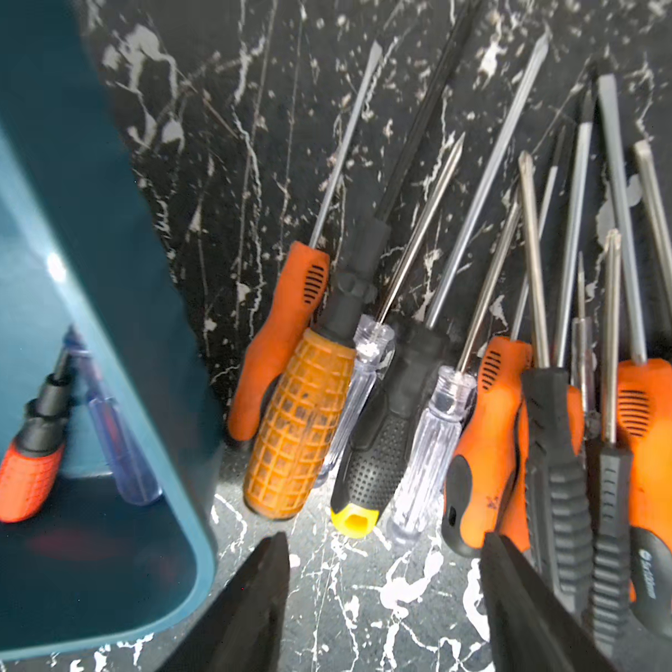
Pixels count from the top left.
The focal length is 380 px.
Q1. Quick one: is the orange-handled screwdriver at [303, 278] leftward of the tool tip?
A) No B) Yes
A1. B) Yes

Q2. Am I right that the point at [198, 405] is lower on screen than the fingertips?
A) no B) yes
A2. A) no

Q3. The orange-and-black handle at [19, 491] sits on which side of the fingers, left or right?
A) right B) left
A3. B) left

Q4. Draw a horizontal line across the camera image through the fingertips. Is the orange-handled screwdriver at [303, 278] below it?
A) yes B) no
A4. B) no

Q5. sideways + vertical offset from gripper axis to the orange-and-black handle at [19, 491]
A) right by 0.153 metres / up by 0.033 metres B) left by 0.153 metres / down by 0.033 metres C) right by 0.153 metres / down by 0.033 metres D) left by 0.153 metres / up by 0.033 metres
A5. B) left by 0.153 metres / down by 0.033 metres

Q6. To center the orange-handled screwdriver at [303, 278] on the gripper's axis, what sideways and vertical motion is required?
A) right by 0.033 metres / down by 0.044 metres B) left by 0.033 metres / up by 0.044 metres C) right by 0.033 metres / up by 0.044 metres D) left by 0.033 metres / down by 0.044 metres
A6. B) left by 0.033 metres / up by 0.044 metres

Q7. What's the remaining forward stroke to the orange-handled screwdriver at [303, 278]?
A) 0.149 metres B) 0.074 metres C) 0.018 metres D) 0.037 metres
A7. B) 0.074 metres

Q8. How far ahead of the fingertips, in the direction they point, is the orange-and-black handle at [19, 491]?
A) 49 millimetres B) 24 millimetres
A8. A) 49 millimetres

